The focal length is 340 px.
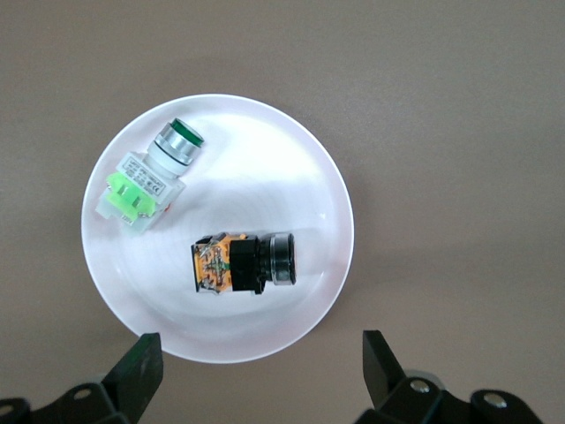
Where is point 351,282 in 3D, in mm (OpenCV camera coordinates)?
(50, 51, 254)

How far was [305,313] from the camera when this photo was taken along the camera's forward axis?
24.5 cm

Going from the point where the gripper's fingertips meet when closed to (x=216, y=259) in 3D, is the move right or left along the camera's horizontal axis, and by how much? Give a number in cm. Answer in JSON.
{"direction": "left", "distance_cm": 3.3}

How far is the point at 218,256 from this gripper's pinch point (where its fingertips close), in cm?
7.4

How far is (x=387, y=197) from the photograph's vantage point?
0.804 ft

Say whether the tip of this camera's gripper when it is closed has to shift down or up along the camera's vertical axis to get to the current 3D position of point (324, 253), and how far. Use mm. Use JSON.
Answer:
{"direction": "up", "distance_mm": 31}

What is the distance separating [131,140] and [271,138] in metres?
0.093

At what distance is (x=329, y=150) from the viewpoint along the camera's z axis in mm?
241

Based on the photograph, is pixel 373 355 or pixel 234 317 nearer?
pixel 373 355

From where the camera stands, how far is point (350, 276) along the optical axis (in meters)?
0.253

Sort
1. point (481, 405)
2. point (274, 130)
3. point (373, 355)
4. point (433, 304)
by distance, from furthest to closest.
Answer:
point (433, 304) → point (274, 130) → point (373, 355) → point (481, 405)

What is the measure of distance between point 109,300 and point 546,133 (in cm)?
32.8

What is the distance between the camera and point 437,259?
250mm

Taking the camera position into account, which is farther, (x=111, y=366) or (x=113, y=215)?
(x=111, y=366)

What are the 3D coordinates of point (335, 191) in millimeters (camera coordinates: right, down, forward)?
(34, -15, 233)

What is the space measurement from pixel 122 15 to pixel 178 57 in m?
0.047

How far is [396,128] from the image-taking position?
0.238m

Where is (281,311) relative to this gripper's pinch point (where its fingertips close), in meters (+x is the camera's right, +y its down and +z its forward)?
(0.008, 0.013, 0.089)

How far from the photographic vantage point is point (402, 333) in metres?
0.258

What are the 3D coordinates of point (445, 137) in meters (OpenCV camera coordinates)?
(0.113, -0.053, 0.238)

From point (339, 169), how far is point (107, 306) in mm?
202

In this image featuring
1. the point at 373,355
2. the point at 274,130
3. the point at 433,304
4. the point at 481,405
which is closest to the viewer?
the point at 481,405

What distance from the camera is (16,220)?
0.819 feet

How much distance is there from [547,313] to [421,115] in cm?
17.7

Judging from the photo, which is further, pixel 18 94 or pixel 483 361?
pixel 483 361

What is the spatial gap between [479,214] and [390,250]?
0.069 meters

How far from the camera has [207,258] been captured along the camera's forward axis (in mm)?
222
